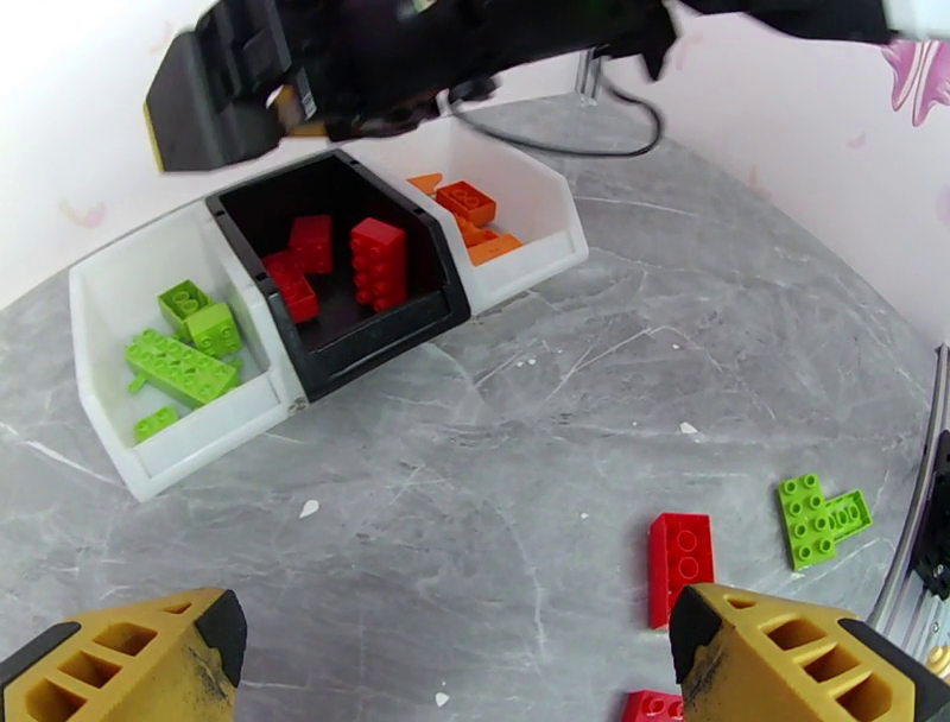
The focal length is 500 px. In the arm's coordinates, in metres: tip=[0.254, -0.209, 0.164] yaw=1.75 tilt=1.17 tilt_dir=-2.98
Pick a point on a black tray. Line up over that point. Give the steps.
Black tray: at (356, 353)
Spot straight below the gripper: (443, 678)
Gap right in the image: about -0.056 m
Gap up in the image: about 0.176 m
Image right, in the arm's axes = (cos(yaw), sin(yaw)) = (cos(1.75), sin(1.75)) = (-0.178, 0.984)
Image up, in the arm's axes = (-sin(yaw), cos(yaw)) = (-0.984, -0.178)
Move = gap right * image right + gap up * image up = -0.056 * (-0.178, 0.984) + 0.176 * (-0.984, -0.178) = (-0.163, -0.086) m
New position = tip + move = (0.254, -0.209) + (-0.163, -0.086) = (0.091, -0.295) m
Distance to move = sqrt((-0.163)^2 + (-0.086)^2) = 0.184 m
Lined up before the move (within 0.02 m)? 0.184 >= 0.02, so no
